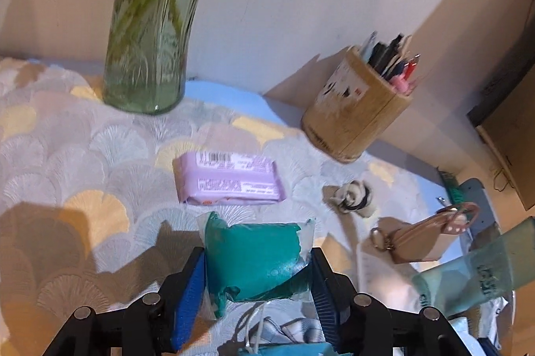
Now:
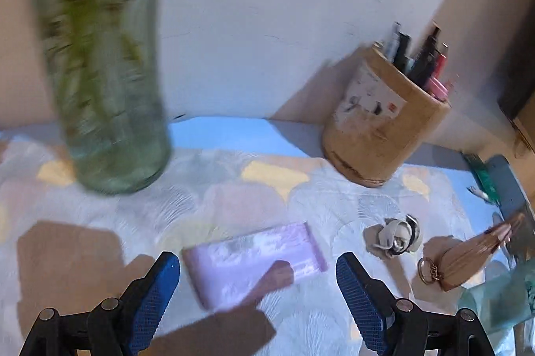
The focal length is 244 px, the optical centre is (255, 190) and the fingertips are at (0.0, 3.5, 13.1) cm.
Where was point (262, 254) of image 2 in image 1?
[235, 168]
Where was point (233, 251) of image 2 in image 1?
[213, 159]
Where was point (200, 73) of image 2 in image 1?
[217, 47]
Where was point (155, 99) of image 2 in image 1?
[181, 56]
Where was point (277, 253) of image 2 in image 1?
[246, 171]
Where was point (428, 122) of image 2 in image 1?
[386, 107]
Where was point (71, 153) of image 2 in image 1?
[105, 78]
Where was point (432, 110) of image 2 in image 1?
[390, 97]
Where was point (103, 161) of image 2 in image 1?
[130, 88]
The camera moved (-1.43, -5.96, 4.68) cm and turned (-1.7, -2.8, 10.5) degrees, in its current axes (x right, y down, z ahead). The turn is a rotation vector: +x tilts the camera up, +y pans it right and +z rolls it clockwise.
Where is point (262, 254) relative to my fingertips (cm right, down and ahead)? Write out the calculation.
In image 1: (235, 168)
Lens distortion: small
Corrected for the turn = (235, 168) rotated by (1.7, 2.8, -10.5) degrees = (243, 164)
Parallax in y = 164 - 254 = -90 px
Pixels from centre = 164 - 190 = -26 px
Depth = (focal length * move down - pixels from centre * move ahead) / parallax = (244 * (-5.96) - (-26) * 4.68) / (-90) = (-1454.24 - (-121.68)) / (-90) = -1332.56 / (-90) = 14.8 cm
Right of the camera = (x - centre x) * depth / focal length = (262 - 255) * 14.8 / 244 = 0.4 cm
Down from the camera = (y - centre y) * depth / focal length = (254 - 190) * 14.8 / 244 = 3.9 cm
Offset = (right, down, depth) - fingertips = (0.4, 3.9, 14.8) - (0.0, 3.5, 13.1) = (0.4, 0.4, 1.7) cm
Between the fingers? no
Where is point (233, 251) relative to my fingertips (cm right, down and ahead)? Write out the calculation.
In image 1: (213, 159)
Lens distortion: small
Corrected for the turn = (213, 159) rotated by (1.7, 2.8, -10.5) degrees = (219, 159)
Parallax in y = 159 - 251 = -92 px
Pixels from centre = 159 - 190 = -31 px
Depth = (focal length * move down - pixels from centre * move ahead) / parallax = (244 * (-5.96) - (-31) * 4.68) / (-92) = (-1454.24 - (-145.08)) / (-92) = -1309.16 / (-92) = 14.2 cm
Right of the camera = (x - centre x) * depth / focal length = (233 - 255) * 14.2 / 244 = -1.3 cm
Down from the camera = (y - centre y) * depth / focal length = (251 - 190) * 14.2 / 244 = 3.5 cm
Offset = (right, down, depth) - fingertips = (-1.3, 3.5, 14.2) - (0.0, 3.5, 13.1) = (-1.3, 0.0, 1.1) cm
Between the fingers? maybe
